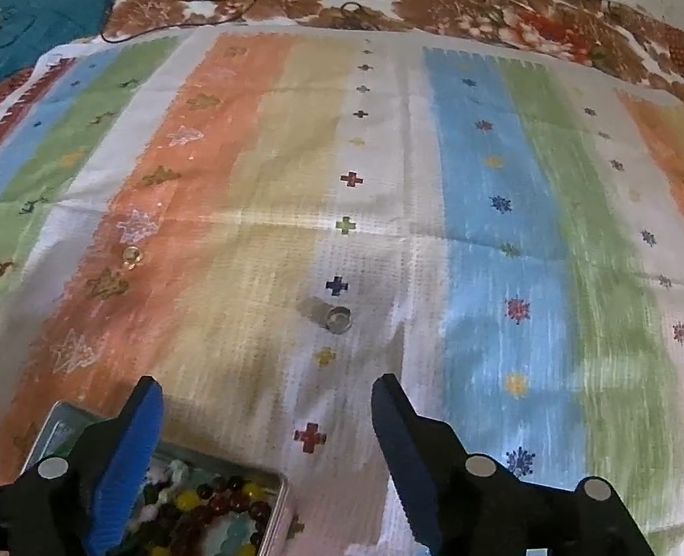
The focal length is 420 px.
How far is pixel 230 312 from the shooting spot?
305 mm

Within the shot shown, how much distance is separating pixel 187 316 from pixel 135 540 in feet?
0.55

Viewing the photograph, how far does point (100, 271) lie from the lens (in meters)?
0.32

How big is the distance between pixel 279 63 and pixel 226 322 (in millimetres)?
397

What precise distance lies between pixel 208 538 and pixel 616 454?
0.29m

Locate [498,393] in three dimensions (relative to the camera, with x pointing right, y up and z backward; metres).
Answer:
(0.111, -0.079, -0.272)

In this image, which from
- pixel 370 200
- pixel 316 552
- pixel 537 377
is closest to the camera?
pixel 316 552

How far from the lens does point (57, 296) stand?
303 mm

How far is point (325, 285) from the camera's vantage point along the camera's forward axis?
0.32m

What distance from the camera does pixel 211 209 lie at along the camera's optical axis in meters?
0.36

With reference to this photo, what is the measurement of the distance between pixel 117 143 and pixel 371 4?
518mm

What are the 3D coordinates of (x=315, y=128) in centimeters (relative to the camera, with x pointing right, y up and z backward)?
(-2.5, 16.0, -43.2)

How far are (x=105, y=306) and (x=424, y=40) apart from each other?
0.59 m

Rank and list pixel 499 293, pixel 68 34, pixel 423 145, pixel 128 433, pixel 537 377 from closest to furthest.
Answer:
1. pixel 128 433
2. pixel 537 377
3. pixel 499 293
4. pixel 423 145
5. pixel 68 34

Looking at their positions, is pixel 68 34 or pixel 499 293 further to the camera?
pixel 68 34

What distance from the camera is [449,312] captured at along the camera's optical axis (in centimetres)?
30.8

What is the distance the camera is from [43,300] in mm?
299

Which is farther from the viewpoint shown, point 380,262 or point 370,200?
point 370,200

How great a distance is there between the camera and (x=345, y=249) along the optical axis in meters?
0.34

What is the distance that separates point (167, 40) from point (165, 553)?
0.72 metres

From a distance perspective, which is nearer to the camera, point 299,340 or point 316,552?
point 316,552

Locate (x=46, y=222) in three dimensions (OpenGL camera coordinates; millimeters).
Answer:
(-299, 59, -351)

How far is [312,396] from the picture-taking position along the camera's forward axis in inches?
10.55
